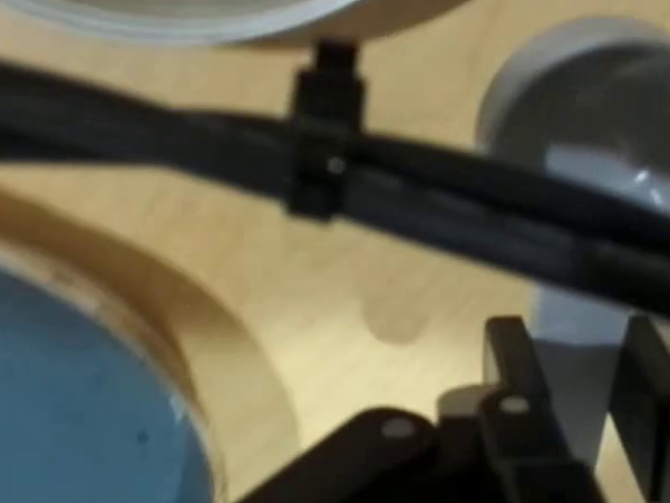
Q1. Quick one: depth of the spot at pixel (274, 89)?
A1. 24.1 centimeters

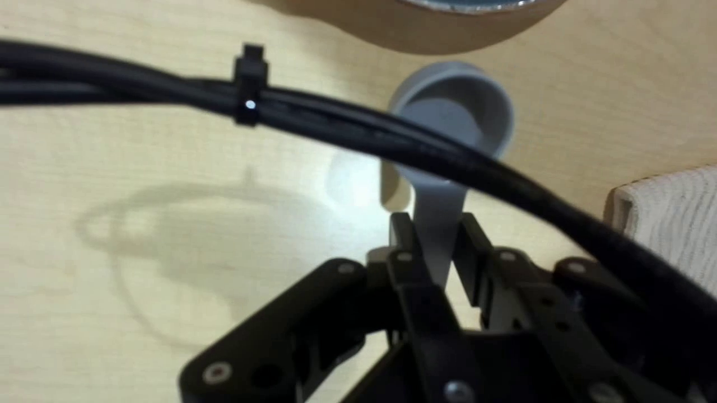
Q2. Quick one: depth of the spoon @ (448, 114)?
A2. 15.8 centimeters

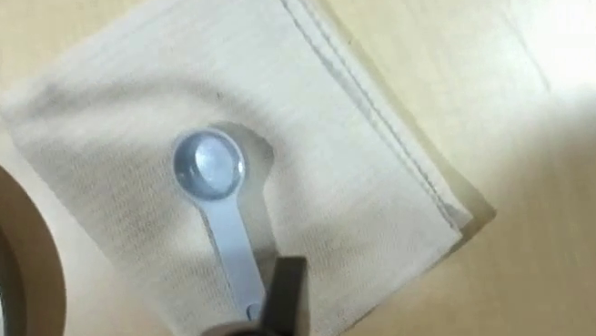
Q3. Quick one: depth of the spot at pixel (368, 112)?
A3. 38.1 centimeters

